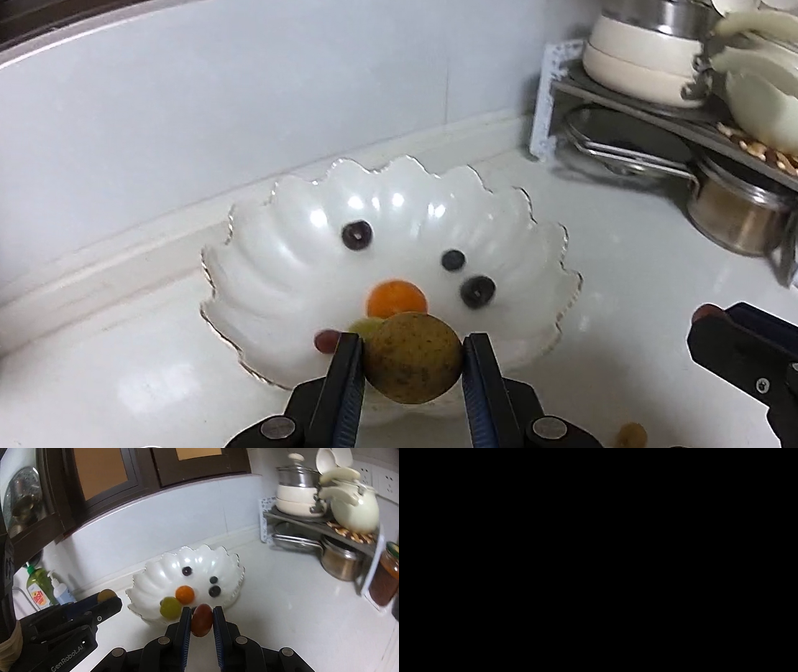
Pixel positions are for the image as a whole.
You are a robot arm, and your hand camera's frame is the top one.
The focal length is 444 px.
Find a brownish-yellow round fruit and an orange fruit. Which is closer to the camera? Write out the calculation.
Brownish-yellow round fruit: pixel (413, 356), depth ~ 11.2 cm
Orange fruit: pixel (397, 299), depth ~ 32.2 cm
Comparison: 11.2 < 32.2
Answer: brownish-yellow round fruit
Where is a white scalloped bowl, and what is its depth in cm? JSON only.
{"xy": [275, 248], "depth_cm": 38.0}
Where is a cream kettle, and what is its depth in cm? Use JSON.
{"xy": [781, 98], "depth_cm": 33.1}
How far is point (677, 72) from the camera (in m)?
0.415
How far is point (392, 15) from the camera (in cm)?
41.6
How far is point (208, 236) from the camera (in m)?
0.395
